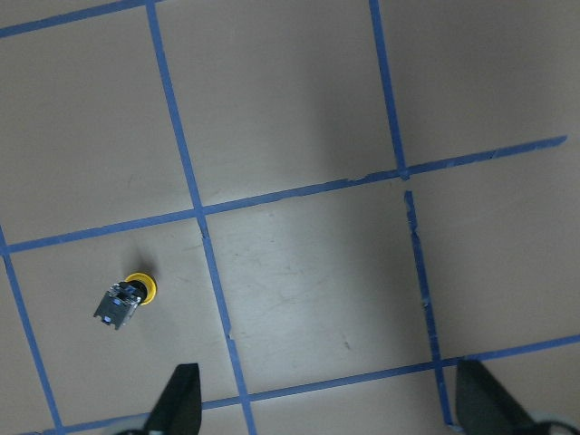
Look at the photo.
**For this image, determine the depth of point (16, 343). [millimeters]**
roughly 522mm

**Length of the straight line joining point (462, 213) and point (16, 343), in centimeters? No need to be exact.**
roughly 57cm

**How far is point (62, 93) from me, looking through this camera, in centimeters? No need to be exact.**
roughly 48cm

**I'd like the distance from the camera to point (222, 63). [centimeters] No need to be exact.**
roughly 47cm

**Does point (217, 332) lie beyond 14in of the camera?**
yes

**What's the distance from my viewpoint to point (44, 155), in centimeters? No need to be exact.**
roughly 49cm

